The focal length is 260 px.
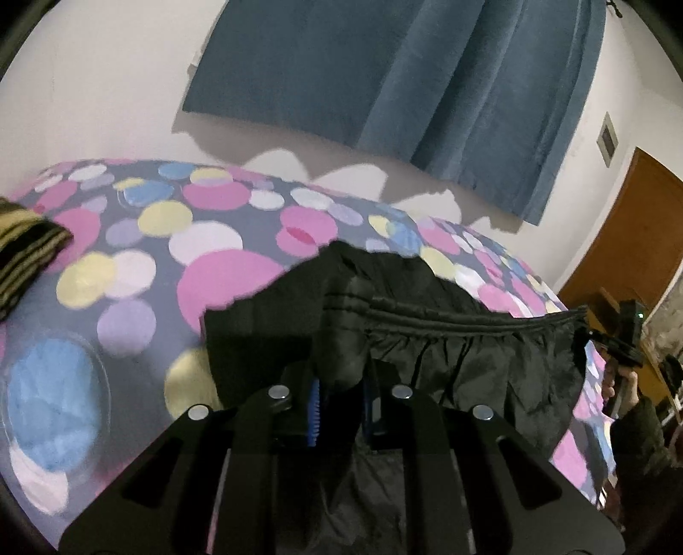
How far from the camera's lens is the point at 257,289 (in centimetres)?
32.7

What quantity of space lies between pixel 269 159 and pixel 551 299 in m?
1.067

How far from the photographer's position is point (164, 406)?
0.552ft

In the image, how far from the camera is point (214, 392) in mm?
201

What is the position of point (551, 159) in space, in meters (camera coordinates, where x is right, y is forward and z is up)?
(0.915, 0.784, 0.511)

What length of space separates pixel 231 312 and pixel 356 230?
1.134 ft

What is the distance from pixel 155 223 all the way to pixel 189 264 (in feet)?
0.390

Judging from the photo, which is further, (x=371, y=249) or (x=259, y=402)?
(x=371, y=249)

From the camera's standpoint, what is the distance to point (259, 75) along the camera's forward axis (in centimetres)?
44.3

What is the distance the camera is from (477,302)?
1.547 ft

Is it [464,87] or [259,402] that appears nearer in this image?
[259,402]

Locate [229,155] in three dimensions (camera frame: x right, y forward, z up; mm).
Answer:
(-304, 616, 331)

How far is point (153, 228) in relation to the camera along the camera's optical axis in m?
0.325

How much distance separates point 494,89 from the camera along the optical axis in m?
0.589

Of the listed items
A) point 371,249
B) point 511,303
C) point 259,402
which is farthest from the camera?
point 511,303

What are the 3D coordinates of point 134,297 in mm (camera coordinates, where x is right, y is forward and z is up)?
(-236, 232, -23)

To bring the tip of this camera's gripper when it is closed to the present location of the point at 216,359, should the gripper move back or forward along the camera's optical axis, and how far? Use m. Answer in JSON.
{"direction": "forward", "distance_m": 0.087}

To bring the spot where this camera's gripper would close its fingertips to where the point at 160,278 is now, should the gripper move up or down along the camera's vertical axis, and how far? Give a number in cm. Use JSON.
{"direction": "up", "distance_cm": 3.3}

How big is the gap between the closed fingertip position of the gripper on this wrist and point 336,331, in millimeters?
33

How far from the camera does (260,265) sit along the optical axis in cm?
36.1

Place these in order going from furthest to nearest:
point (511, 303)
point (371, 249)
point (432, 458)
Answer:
point (511, 303) > point (371, 249) > point (432, 458)

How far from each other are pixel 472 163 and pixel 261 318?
33.97 inches

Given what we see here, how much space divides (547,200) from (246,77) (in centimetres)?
131.5

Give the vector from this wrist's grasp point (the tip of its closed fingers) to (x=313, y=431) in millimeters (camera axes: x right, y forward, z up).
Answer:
(-8, -66, -8)

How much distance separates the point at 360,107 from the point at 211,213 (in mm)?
417

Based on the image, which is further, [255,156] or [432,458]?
[255,156]

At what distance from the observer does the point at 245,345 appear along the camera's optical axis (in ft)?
0.775
